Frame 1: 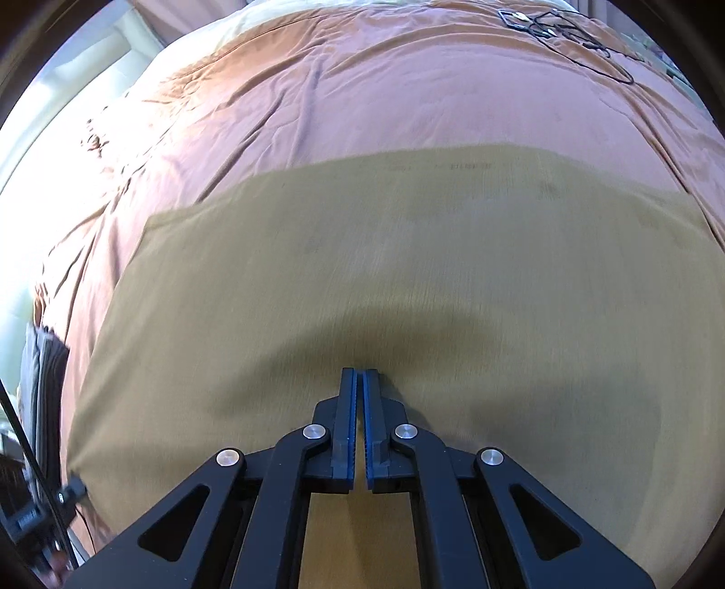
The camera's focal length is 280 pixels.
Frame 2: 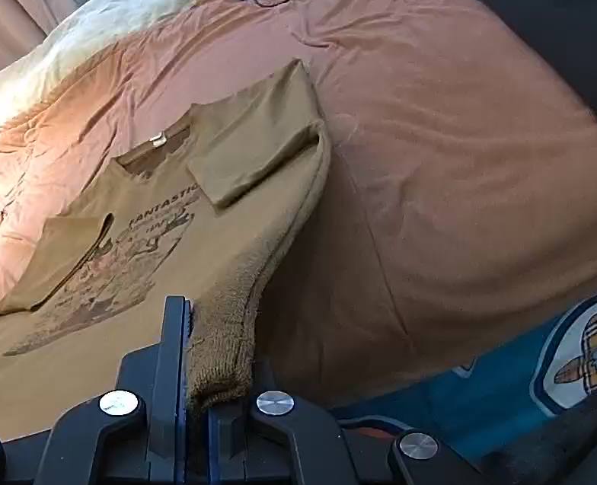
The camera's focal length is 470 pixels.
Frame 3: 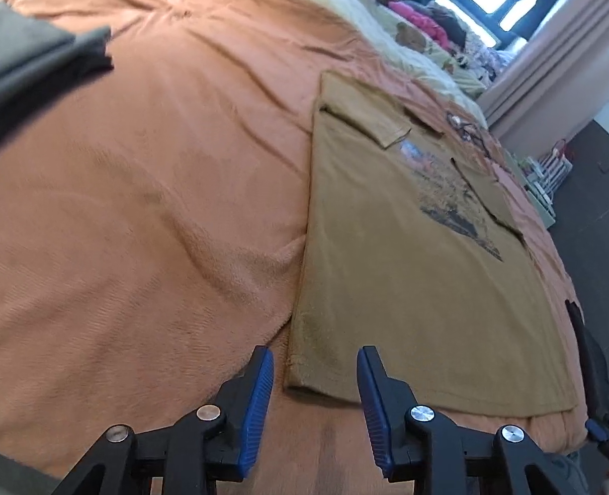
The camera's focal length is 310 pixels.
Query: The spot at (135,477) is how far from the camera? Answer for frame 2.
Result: 7.1 centimetres
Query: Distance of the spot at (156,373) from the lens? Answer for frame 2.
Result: 9.7 centimetres
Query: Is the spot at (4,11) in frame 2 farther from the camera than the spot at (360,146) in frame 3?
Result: yes
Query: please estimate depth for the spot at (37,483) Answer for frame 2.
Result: 6.1 centimetres
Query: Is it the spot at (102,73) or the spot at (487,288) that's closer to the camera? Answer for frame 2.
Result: the spot at (487,288)
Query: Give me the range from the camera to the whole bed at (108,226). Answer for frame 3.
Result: 14.8 centimetres
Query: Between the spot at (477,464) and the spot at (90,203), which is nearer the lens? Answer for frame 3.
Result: the spot at (477,464)
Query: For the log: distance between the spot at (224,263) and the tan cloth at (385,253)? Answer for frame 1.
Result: 11.0 centimetres
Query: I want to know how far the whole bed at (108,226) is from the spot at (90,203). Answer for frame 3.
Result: 2.1 centimetres
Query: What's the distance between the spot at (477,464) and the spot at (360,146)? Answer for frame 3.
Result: 36.5 centimetres
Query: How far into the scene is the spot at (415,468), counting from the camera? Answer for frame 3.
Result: 5.7 centimetres
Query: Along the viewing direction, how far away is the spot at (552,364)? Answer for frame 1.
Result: 9.9 centimetres
